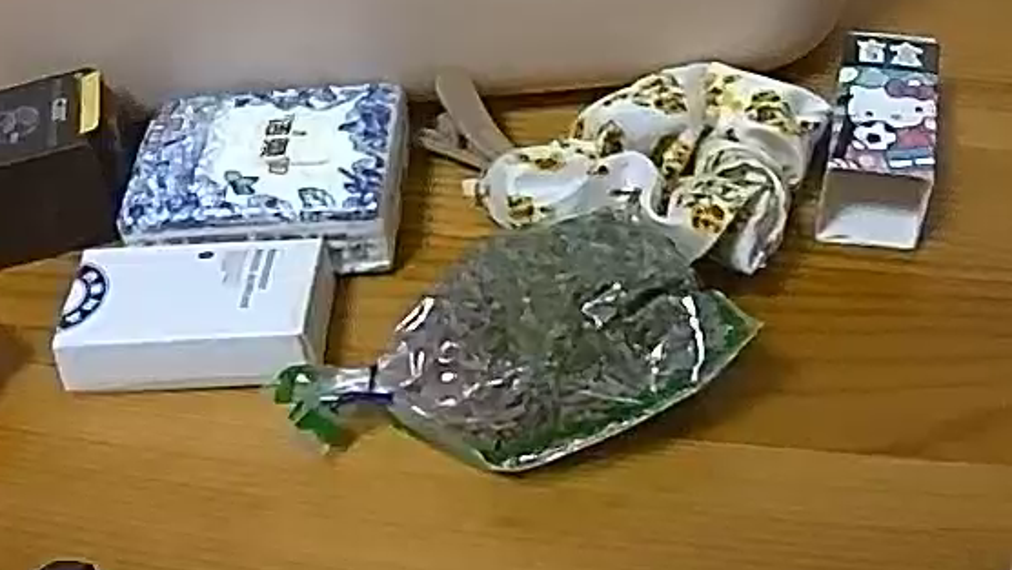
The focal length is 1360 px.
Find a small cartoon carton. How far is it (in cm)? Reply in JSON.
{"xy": [883, 142], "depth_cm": 29.8}
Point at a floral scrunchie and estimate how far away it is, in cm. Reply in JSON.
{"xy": [692, 152], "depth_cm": 30.7}
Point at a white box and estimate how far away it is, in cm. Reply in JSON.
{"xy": [195, 325], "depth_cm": 28.4}
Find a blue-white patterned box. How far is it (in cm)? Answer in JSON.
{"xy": [273, 170], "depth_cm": 30.6}
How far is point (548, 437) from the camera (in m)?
0.258
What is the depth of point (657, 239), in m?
0.272
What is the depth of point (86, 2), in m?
0.312
